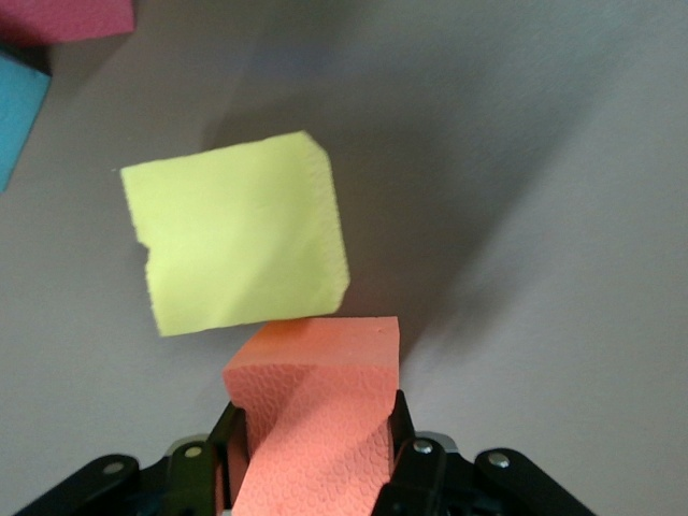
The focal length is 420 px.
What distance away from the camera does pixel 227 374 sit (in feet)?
0.452

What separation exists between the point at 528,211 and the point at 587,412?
0.320 ft

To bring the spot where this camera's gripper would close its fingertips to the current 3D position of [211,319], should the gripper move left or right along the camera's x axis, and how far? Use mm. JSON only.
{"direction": "left", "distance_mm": 34}

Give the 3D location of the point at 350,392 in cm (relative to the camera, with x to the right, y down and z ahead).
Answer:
(0.1, 4.3, 13.5)

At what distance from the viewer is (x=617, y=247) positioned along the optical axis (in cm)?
18.1

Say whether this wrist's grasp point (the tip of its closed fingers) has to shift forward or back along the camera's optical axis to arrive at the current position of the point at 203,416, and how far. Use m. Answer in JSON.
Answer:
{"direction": "forward", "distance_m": 0.042}

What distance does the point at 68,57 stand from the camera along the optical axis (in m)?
0.189

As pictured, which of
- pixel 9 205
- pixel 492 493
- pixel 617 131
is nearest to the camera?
pixel 492 493

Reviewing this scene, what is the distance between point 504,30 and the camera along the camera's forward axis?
17.4 centimetres

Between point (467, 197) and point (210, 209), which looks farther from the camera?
point (467, 197)

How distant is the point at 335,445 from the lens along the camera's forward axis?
0.450 ft

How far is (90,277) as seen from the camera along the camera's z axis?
201mm

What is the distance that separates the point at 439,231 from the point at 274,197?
0.083 meters

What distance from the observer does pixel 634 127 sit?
0.571 feet

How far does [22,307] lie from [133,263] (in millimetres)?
65

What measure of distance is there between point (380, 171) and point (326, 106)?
3.7 cm

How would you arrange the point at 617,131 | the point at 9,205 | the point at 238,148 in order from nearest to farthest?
the point at 238,148, the point at 617,131, the point at 9,205

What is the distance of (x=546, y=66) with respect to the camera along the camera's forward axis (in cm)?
17.4

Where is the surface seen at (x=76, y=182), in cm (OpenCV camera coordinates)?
(-12.8, -3.7, 19.6)

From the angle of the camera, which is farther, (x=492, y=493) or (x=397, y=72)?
(x=397, y=72)

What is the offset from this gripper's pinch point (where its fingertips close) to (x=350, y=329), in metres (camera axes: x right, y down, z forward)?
(0.013, -0.031, 0.007)

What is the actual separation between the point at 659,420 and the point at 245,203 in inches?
8.09

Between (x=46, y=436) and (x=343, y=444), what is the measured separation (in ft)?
0.578

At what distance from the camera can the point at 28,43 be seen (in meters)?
0.186

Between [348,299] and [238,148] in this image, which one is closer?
[238,148]

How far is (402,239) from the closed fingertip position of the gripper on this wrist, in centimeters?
8.1

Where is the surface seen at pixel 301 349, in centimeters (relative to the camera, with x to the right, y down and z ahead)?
(-1.6, 3.2, 14.9)
